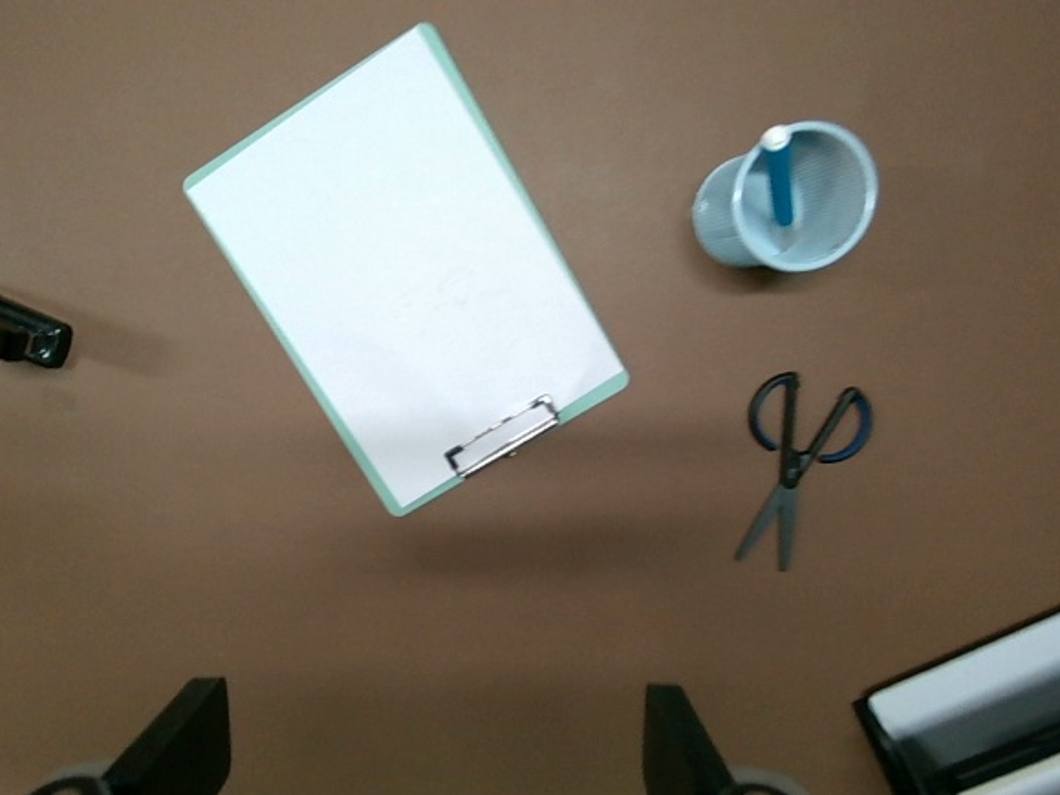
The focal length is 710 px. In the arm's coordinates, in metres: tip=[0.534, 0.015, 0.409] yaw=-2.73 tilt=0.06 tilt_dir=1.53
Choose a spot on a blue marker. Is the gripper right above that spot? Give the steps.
Blue marker: at (777, 174)
Spot straight below the gripper: (483, 432)
Gap right in the image ≈ 0.192 m
Gap up in the image ≈ 0.179 m
Image right, in the arm's axes = (cos(yaw), sin(yaw)) = (cos(-2.73), sin(-2.73)) = (-0.916, -0.400)
Image up, in the arm's axes = (-sin(yaw), cos(yaw)) = (0.400, -0.916)
Move = gap right × image right + gap up × image up = 0.192 × (-0.916, -0.400) + 0.179 × (0.400, -0.916) = (-0.104, -0.241) m
Goal = tip + move = (0.534, 0.015) + (-0.104, -0.241) = (0.430, -0.226) m
Distance to move = √((-0.104)² + (-0.241)²) = 0.262 m
Lined up (within 0.02 m)? 0.262 ≥ 0.02, so no
